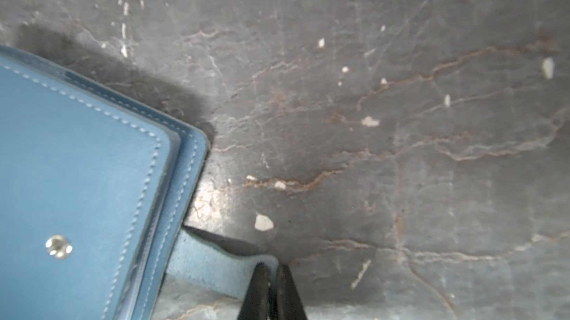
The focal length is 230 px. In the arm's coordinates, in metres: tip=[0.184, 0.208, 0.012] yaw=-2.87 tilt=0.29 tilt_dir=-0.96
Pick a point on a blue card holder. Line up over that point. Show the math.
Blue card holder: at (77, 168)
Where the gripper would land: (271, 266)
Offset right in the image ~ -0.063 m
Offset up in the image ~ 0.045 m
Image right, in the arm's axes = (cos(yaw), sin(yaw)) = (cos(-2.87), sin(-2.87)) = (-0.963, -0.268)
Image up, in the arm's axes = (-sin(yaw), cos(yaw)) = (0.268, -0.963)
Move = offset right * image right + offset up * image up = -0.063 * (-0.963, -0.268) + 0.045 * (0.268, -0.963) = (0.073, -0.026) m
Goal = tip + move = (0.184, 0.208) + (0.073, -0.026) = (0.257, 0.182) m
Length of the move = sqrt(0.073**2 + (-0.026)**2) = 0.077 m
Lined up before the move (within 0.02 m)? 0.077 >= 0.02, so no
